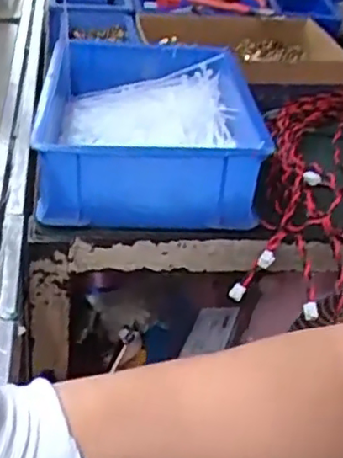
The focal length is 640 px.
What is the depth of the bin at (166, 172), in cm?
66.2
